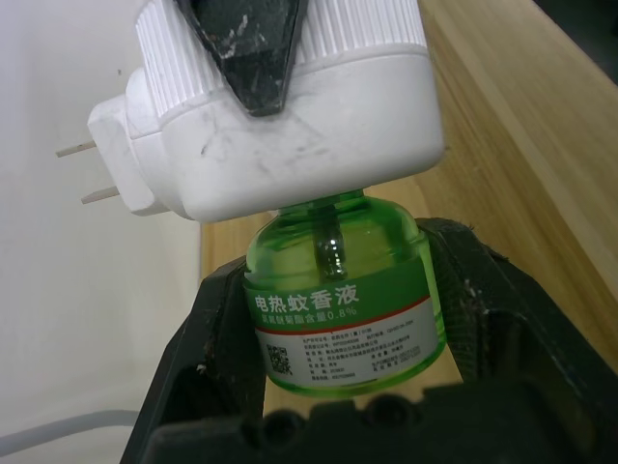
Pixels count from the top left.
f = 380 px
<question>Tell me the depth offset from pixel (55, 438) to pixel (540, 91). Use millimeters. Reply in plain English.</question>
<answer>From the viewpoint, pixel (540, 91) is farther than pixel (55, 438) by approximately 61 mm.</answer>
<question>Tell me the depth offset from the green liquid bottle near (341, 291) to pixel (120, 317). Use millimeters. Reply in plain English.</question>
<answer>From the viewpoint, pixel (120, 317) is farther than the green liquid bottle near (341, 291) by approximately 159 mm.</answer>
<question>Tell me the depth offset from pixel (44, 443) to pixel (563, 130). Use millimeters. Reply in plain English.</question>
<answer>From the viewpoint, pixel (563, 130) is farther than pixel (44, 443) by approximately 47 mm.</answer>
